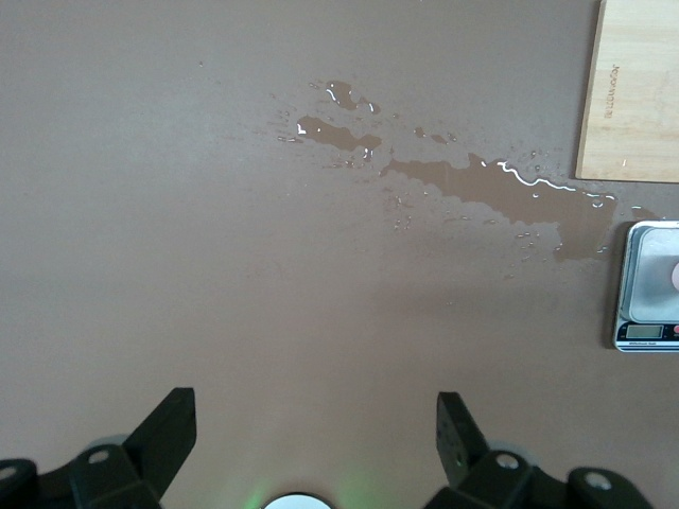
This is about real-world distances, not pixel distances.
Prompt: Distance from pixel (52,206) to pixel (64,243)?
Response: 5.7 cm.

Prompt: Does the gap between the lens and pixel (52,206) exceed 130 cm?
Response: No.

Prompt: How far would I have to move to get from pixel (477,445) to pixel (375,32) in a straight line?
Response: 57.6 cm.

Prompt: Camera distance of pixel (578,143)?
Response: 59.0 cm.

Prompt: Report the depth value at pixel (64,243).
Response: 61.8 cm.

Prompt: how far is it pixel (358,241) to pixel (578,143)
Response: 34.9 cm.

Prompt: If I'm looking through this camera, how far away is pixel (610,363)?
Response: 65.9 cm.

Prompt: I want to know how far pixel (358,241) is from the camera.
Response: 61.9 cm.

